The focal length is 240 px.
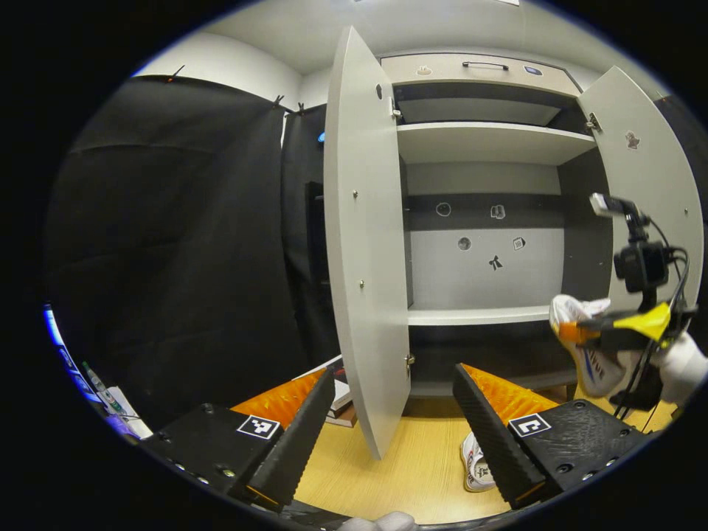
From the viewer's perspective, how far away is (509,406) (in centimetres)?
7.3

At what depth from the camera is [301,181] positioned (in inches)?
38.81

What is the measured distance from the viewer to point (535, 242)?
522mm

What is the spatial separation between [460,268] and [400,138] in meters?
0.422

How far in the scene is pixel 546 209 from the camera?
0.495 meters

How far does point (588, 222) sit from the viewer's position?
1.145 feet

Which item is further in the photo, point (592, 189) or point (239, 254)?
point (239, 254)

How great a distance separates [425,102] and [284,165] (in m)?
0.734

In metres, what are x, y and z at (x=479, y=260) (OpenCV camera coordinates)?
(0.346, -0.016, 0.586)

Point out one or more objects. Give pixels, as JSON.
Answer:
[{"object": "wooden floor", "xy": [408, 473]}]

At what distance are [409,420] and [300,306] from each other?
725mm

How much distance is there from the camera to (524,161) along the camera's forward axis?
1.575ft

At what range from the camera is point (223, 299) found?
0.783m

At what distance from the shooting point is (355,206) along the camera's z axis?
214mm

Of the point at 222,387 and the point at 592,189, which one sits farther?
the point at 222,387

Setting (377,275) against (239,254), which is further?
(239,254)

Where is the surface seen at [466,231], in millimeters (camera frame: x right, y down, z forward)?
(306, -110, 589)

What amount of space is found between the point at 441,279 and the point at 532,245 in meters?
0.296
